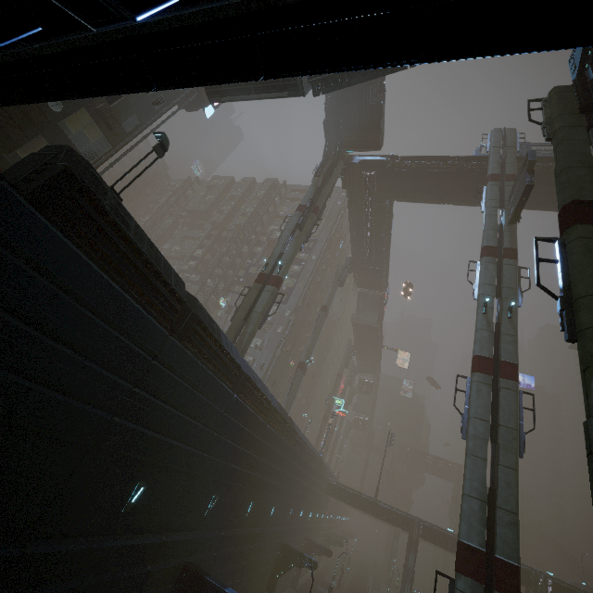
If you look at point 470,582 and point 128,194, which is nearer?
point 470,582

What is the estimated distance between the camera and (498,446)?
1439 cm

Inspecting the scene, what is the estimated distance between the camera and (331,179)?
30.6m

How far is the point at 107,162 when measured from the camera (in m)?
63.8

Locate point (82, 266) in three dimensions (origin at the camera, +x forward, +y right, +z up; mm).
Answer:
(7004, -5067, 711)

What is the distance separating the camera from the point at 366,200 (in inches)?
1448

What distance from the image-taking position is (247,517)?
64.2 ft

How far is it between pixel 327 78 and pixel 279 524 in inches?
1332

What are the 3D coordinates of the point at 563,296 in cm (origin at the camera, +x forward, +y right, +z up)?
(750, 676, 1)

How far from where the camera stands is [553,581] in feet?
111

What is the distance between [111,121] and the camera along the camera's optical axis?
17.6 m

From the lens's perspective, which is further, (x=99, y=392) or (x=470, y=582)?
(x=470, y=582)

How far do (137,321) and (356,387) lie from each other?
77.1 meters

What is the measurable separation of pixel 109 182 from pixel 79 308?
7445cm

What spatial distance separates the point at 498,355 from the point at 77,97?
20.0 meters

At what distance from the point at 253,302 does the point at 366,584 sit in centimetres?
6396

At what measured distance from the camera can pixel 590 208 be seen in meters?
8.52

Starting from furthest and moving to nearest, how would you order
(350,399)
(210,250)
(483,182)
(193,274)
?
(350,399) > (210,250) > (193,274) > (483,182)

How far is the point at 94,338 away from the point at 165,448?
18.0 feet

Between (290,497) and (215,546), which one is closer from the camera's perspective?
(215,546)

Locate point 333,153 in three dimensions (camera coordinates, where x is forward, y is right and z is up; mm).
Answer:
(33500, 4135, 16174)

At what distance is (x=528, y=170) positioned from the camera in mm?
19719

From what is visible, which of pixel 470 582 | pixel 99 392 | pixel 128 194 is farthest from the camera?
pixel 128 194
